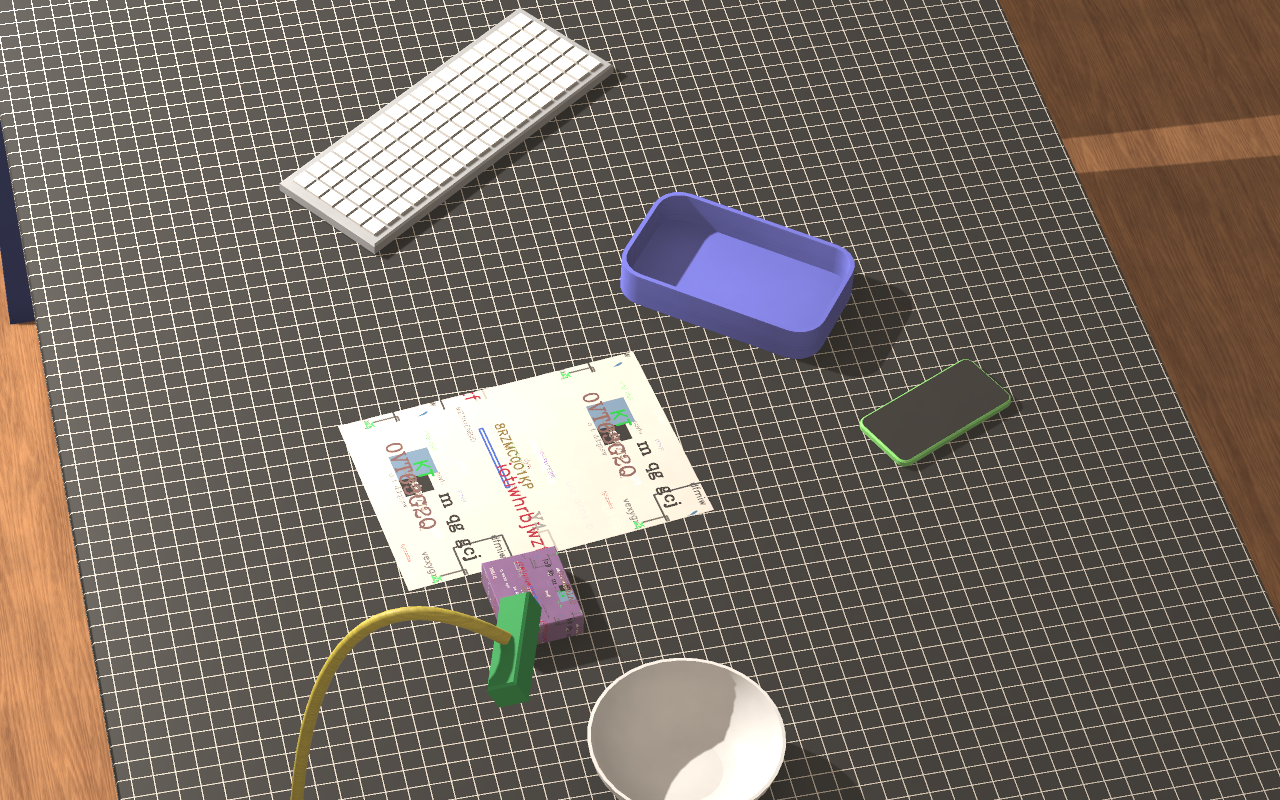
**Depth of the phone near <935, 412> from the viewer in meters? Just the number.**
3.37

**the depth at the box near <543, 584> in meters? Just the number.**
3.19

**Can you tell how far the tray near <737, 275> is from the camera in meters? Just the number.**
3.49

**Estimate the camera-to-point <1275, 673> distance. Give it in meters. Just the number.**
3.19

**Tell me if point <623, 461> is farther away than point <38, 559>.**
no

